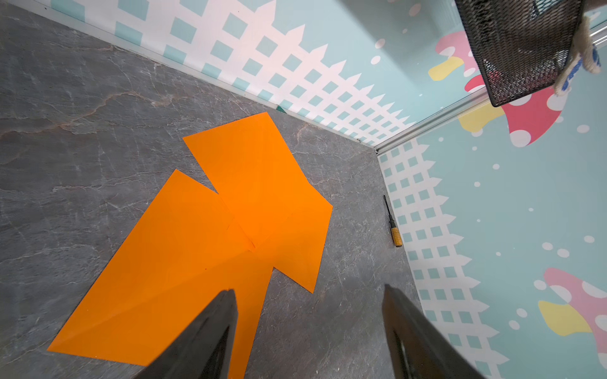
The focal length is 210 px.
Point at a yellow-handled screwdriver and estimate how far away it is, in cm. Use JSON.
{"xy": [397, 240], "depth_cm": 65.0}
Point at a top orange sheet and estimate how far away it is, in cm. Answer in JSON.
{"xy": [207, 242], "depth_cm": 28.8}
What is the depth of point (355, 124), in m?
0.686
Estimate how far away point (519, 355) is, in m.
0.550
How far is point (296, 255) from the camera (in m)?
0.385
